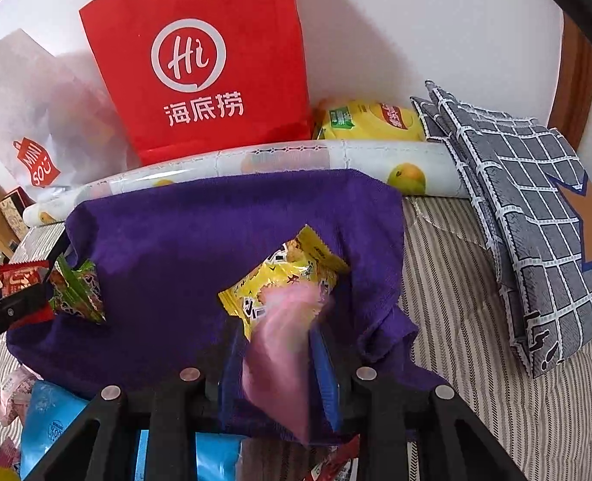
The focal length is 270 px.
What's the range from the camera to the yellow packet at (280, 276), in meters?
About 0.145 m from the camera.
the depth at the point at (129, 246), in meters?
Approximately 0.238 m.
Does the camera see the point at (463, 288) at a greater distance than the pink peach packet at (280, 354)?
Yes.
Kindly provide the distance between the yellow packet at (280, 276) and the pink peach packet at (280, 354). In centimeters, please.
That's roughly 5.5 cm.
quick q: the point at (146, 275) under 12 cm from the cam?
No.
